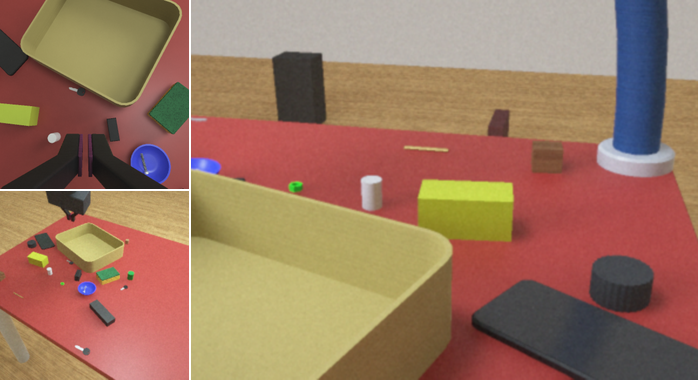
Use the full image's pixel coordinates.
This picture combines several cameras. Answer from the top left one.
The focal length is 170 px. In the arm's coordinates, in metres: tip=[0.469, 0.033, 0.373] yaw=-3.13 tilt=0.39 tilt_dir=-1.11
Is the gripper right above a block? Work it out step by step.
Block: pixel (112, 129)
Where the gripper would land: (107, 125)
Error right in the image ≈ 0.014 m
Error up in the image ≈ -0.008 m
Image right, in the arm's axes = (cos(yaw), sin(yaw)) = (cos(-3.13), sin(-3.13)) = (-1.000, -0.012)
Image up, in the arm's axes = (-sin(yaw), cos(yaw)) = (0.012, -1.000)
Move = error right × image right + error up × image up = 0.014 × (-1.000, -0.012) + (-0.008) × (0.012, -1.000) = (-0.014, 0.008) m
Goal = tip + move = (0.469, 0.033) + (-0.014, 0.008) = (0.455, 0.041) m
Length of the move = √((-0.014)² + 0.008²) = 0.016 m
Lined up (within 0.02 m)? 0.016 < 0.02, so yes
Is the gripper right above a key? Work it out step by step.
Key: pixel (78, 91)
Where the gripper would land: (107, 125)
Error right in the image ≈ -0.067 m
Error up in the image ≈ 0.081 m
Image right, in the arm's axes = (cos(yaw), sin(yaw)) = (cos(-3.13), sin(-3.13)) = (-1.000, -0.012)
Image up, in the arm's axes = (-sin(yaw), cos(yaw)) = (0.012, -1.000)
Move = error right × image right + error up × image up = -0.067 × (-1.000, -0.012) + 0.081 × (0.012, -1.000) = (0.068, -0.080) m
Goal = tip + move = (0.469, 0.033) + (0.068, -0.080) = (0.537, -0.047) m
Length of the move = √(0.068² + (-0.080)²) = 0.105 m
Lined up (within 0.02 m)? 0.105 ≥ 0.02, so no
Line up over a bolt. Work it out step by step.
Bolt: pixel (143, 164)
Where the gripper would land: (107, 125)
Error right in the image ≈ 0.074 m
Error up in the image ≈ -0.077 m
Image right, in the arm's axes = (cos(yaw), sin(yaw)) = (cos(-3.13), sin(-3.13)) = (-1.000, -0.012)
Image up, in the arm's axes = (-sin(yaw), cos(yaw)) = (0.012, -1.000)
Move = error right × image right + error up × image up = 0.074 × (-1.000, -0.012) + (-0.077) × (0.012, -1.000) = (-0.075, 0.076) m
Goal = tip + move = (0.469, 0.033) + (-0.075, 0.076) = (0.394, 0.109) m
Length of the move = √((-0.075)² + 0.076²) = 0.107 m
Lined up before moving (within 0.02 m)? 0.107 ≥ 0.02, so no
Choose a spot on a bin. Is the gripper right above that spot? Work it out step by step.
Bin: pixel (102, 34)
Where the gripper would land: (107, 125)
Error right in the image ≈ -0.007 m
Error up in the image ≈ 0.227 m
Image right, in the arm's axes = (cos(yaw), sin(yaw)) = (cos(-3.13), sin(-3.13)) = (-1.000, -0.012)
Image up, in the arm's axes = (-sin(yaw), cos(yaw)) = (0.012, -1.000)
Move = error right × image right + error up × image up = -0.007 × (-1.000, -0.012) + 0.227 × (0.012, -1.000) = (0.010, -0.227) m
Goal = tip + move = (0.469, 0.033) + (0.010, -0.227) = (0.479, -0.194) m
Length of the move = √(0.010² + (-0.227)²) = 0.227 m
Lined up (within 0.02 m)? 0.227 ≥ 0.02, so no
